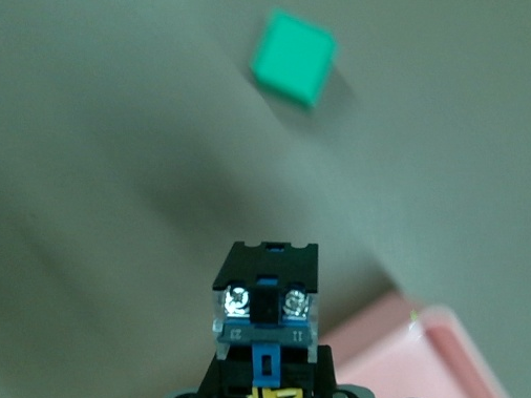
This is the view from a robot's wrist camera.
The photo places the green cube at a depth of 299 mm.
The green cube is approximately 55 mm in width.
